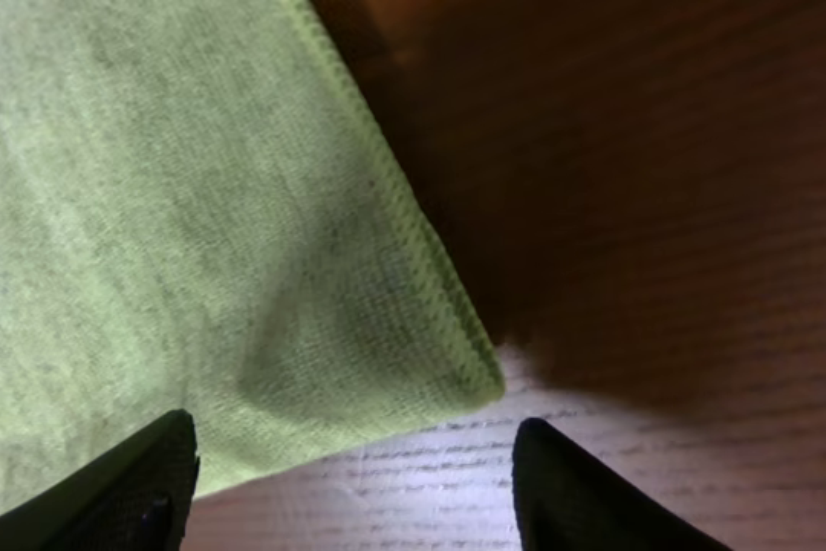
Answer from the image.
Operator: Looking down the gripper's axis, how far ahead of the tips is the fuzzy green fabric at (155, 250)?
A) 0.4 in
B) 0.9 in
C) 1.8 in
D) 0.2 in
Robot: C) 1.8 in
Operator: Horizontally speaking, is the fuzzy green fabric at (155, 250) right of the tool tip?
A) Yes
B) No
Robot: B) No
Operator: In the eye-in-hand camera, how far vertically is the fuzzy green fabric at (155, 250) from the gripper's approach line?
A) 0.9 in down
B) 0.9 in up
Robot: B) 0.9 in up
